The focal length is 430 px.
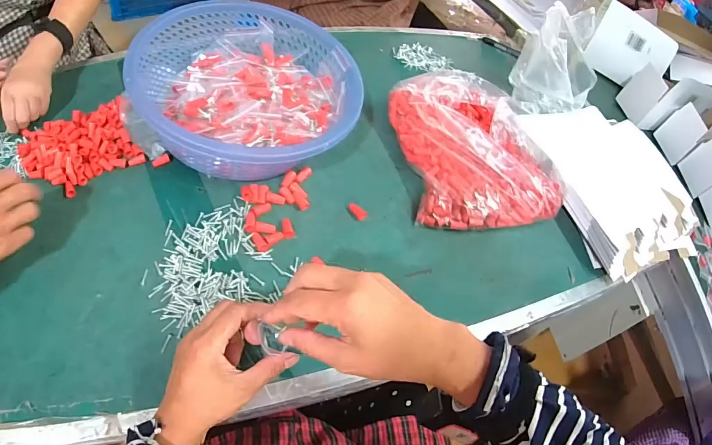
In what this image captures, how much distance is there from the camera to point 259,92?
508 mm

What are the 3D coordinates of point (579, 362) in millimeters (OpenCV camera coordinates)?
(827, 453, 1322)

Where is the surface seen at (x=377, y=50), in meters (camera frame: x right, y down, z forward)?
(0.051, -0.313, 0.742)

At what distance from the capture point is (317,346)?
0.29 metres

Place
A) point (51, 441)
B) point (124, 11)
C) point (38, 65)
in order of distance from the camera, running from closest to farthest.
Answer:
1. point (51, 441)
2. point (38, 65)
3. point (124, 11)

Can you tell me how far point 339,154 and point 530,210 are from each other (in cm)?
26.8

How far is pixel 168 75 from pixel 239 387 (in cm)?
41.3

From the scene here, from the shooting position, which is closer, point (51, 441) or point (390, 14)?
point (51, 441)

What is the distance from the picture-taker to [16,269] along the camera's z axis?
1.196 feet

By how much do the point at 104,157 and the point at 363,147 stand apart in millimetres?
340

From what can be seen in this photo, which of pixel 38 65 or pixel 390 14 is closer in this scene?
pixel 38 65

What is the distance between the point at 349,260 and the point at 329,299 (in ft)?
0.65

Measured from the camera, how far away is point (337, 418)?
63.9 cm

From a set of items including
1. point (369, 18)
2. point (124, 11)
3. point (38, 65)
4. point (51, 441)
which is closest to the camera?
point (51, 441)

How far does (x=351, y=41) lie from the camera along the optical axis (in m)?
0.76

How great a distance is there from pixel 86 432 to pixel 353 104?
1.485 feet

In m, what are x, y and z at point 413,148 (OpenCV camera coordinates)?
(0.077, -0.098, 0.557)

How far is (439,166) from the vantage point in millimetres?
543

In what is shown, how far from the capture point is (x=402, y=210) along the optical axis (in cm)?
52.9

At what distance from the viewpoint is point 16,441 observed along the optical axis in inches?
10.49

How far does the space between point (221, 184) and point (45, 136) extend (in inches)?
9.95

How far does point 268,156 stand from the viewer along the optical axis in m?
0.42

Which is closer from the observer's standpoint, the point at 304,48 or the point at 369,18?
the point at 304,48
